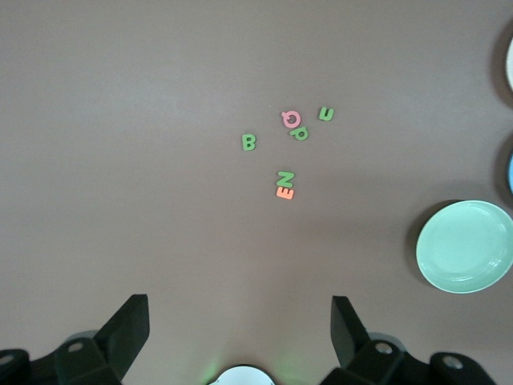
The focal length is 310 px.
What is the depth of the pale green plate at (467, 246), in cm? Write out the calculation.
True size: about 19.8 cm
Opposite edges: (464, 200), (464, 293)
Size in the image = 293 - 200 = 93 px
Distance = focal length * true size / size in the image = 310 * 19.8 / 93 = 66.0 cm
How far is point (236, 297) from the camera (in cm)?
69.5
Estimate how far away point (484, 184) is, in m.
0.620
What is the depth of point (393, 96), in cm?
59.5
